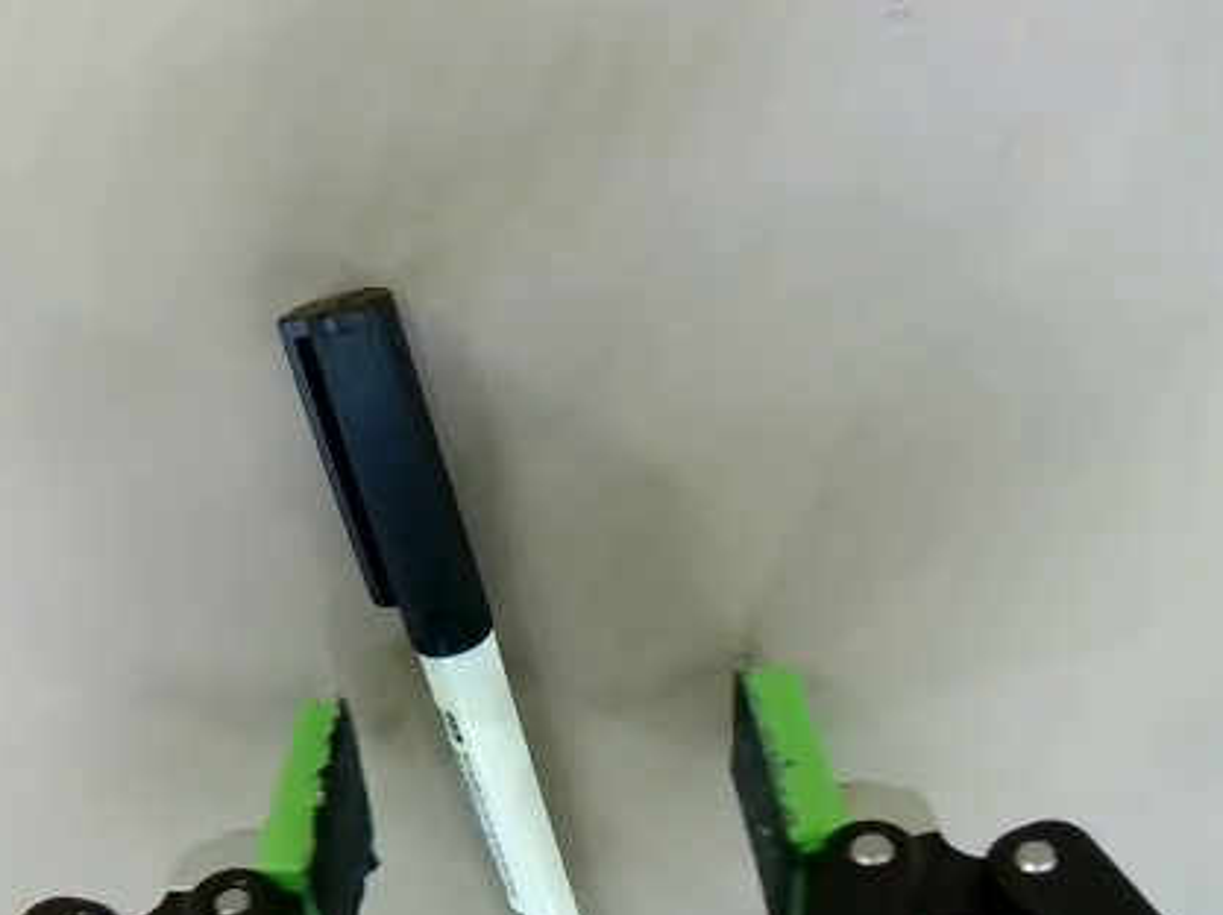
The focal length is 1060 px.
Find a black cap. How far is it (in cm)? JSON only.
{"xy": [344, 341], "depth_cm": 12.9}
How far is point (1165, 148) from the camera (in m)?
0.127
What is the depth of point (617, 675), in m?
0.157
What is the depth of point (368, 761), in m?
0.164
